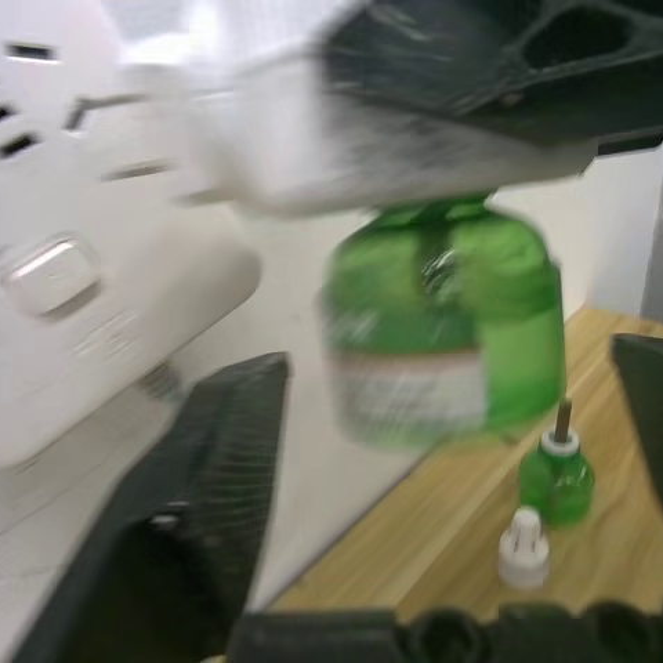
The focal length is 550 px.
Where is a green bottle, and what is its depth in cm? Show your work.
Pixel: (555, 477)
Endpoints: (553, 431), (559, 525)
Size in the image = sqrt((559 - 553)^2 + (525 - 431)^2) = 94 px
Real size ≈ 5.9 cm
Distance = focal length * real size / size in the image = 550 * 5.9 / 94 = 34.5 cm
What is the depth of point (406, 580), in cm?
31.9
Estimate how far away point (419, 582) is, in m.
0.317
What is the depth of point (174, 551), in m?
0.064
